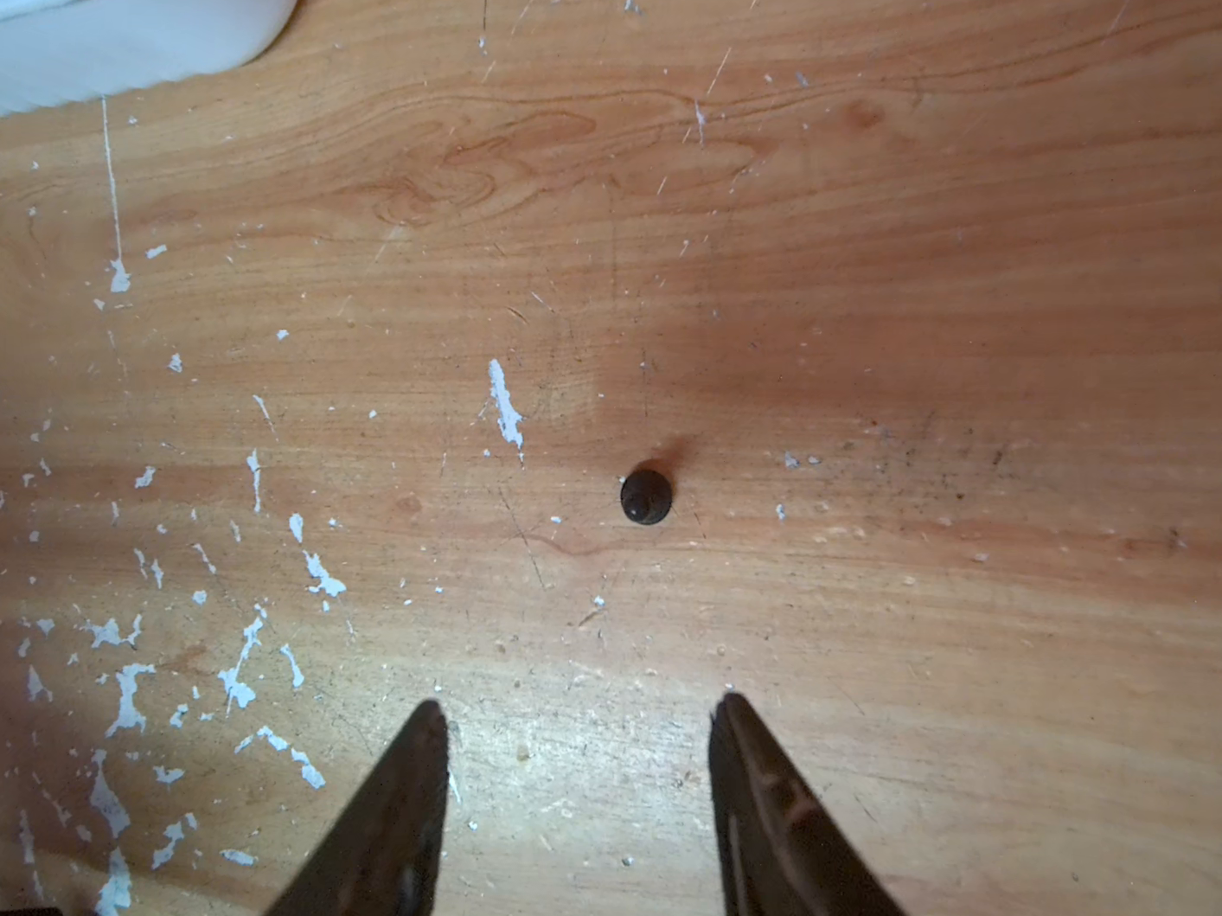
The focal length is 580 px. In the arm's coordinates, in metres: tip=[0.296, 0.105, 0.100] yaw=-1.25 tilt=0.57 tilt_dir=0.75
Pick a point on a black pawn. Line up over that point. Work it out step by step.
Black pawn: at (644, 495)
Where the gripper would land: (660, 587)
Error right in the image ≈ -0.002 m
Error up in the image ≈ 0.028 m
Image right, in the arm's axes = (cos(yaw), sin(yaw)) = (cos(-1.25), sin(-1.25)) = (0.315, -0.949)
Image up, in the arm's axes = (-sin(yaw), cos(yaw)) = (0.949, 0.315)
Move = error right × image right + error up × image up = -0.002 × (0.315, -0.949) + 0.028 × (0.949, 0.315) = (0.026, 0.011) m
Goal = tip + move = (0.296, 0.105) + (0.026, 0.011) = (0.322, 0.116) m
Length of the move = √(0.026² + 0.011²) = 0.028 m
Lined up to begin with (within 0.02 m)? 0.028 ≥ 0.02, so no
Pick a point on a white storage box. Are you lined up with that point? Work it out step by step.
White storage box: at (172, 2)
Where the gripper would land: (660, 587)
Error right in the image ≈ -0.144 m
Error up in the image ≈ 0.167 m
Image right, in the arm's axes = (cos(yaw), sin(yaw)) = (cos(-1.25), sin(-1.25)) = (0.315, -0.949)
Image up, in the arm's axes = (-sin(yaw), cos(yaw)) = (0.949, 0.315)
Move = error right × image right + error up × image up = -0.144 × (0.315, -0.949) + 0.167 × (0.949, 0.315) = (0.113, 0.189) m
Goal = tip + move = (0.296, 0.105) + (0.113, 0.189) = (0.409, 0.294) m
Length of the move = √(0.113² + 0.189²) = 0.220 m
Lined up (within 0.02 m)? 0.220 ≥ 0.02, so no
